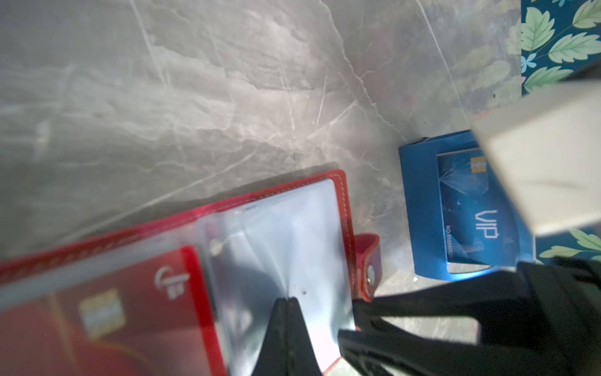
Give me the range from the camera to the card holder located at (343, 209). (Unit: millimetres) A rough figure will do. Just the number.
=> 126
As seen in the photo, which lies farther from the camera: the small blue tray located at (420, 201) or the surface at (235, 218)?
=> small blue tray located at (420, 201)
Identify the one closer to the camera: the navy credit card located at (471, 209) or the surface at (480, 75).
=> navy credit card located at (471, 209)
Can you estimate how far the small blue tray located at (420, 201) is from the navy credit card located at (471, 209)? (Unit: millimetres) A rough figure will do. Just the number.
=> 36
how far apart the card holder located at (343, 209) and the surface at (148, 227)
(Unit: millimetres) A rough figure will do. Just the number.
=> 97
